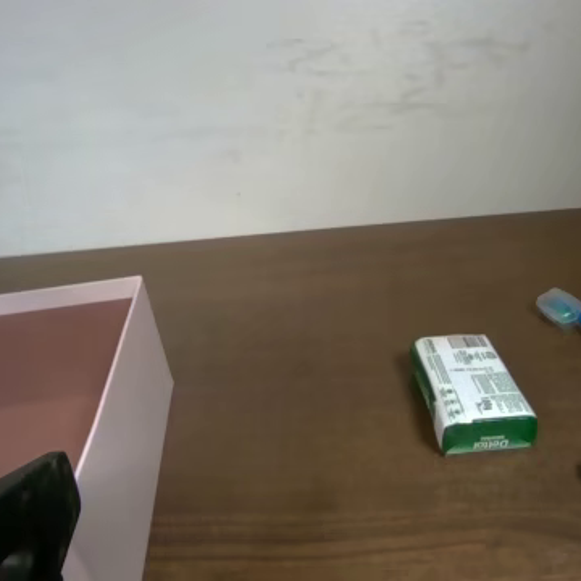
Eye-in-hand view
Input: Fingertips to the toothbrush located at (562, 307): how far?
Output: Right now, the toothbrush is 37.8 centimeters from the gripper tips.
